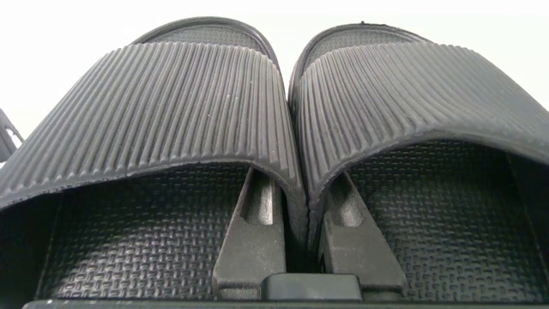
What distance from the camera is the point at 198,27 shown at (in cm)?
16.2

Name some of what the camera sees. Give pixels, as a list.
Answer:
- black slippers (197, 94)
